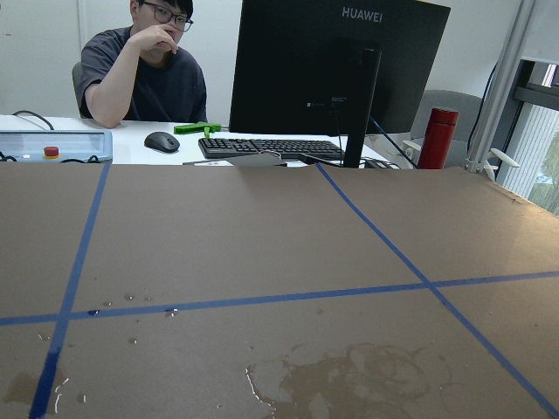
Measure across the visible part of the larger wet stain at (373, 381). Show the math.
Physical span ≈ 18.0 cm
Endpoints: (249, 381), (452, 381)
Span in the image = 452 − 249 = 203 px
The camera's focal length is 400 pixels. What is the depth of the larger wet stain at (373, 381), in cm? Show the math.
Depth = focal length × physical span ÷ span in the image = 400 × 18.0 ÷ 203 = 35.5 cm
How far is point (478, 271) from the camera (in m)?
0.532
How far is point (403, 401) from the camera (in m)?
0.332
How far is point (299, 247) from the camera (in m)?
0.532
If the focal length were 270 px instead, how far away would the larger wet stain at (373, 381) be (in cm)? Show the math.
Depth = focal length × physical span ÷ span in the image = 270 × 18.0 ÷ 203 = 23.9 cm
